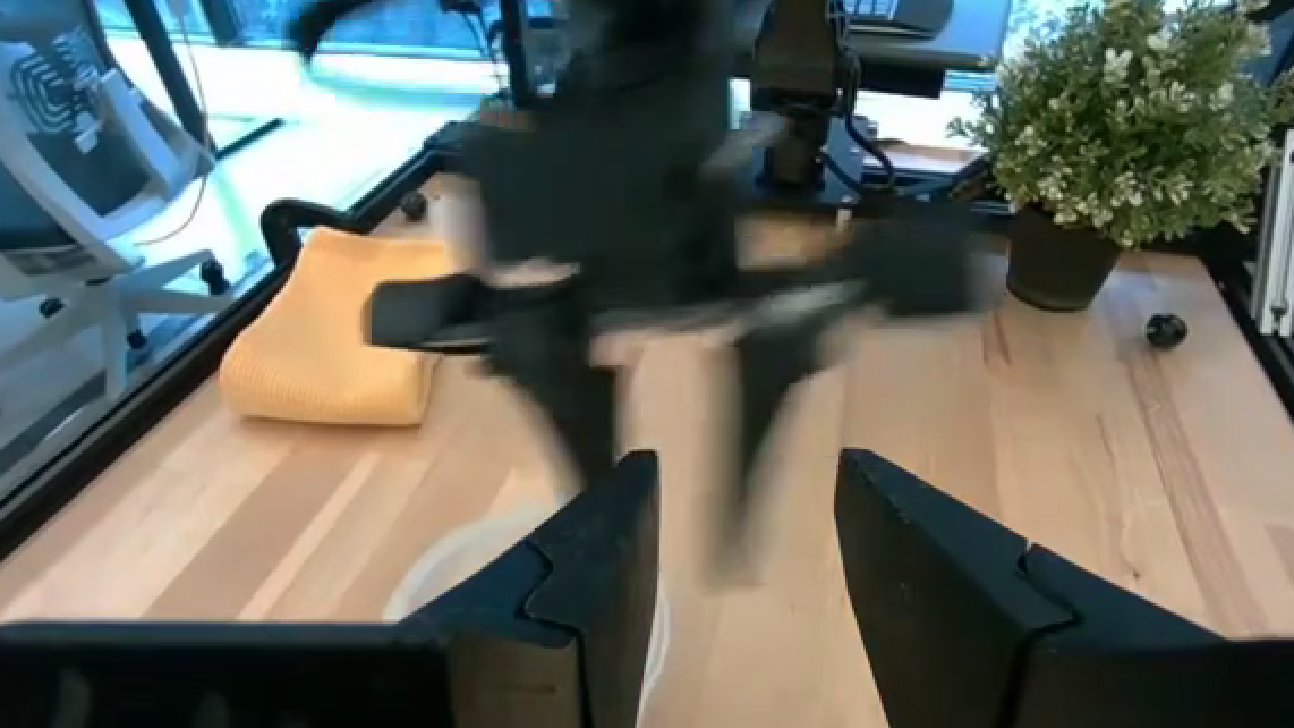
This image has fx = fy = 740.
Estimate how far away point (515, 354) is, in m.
0.233
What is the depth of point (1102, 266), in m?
0.535
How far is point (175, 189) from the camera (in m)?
1.676
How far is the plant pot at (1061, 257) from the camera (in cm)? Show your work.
True size ≈ 6.9 cm
Edges: (1011, 248), (1102, 283)
Apparent size = √((1102 - 1011)² + (283 - 248)²) = 97 px
Distance = focal length × true size / apparent size = 740 × 6.9 / 97 = 52.6 cm
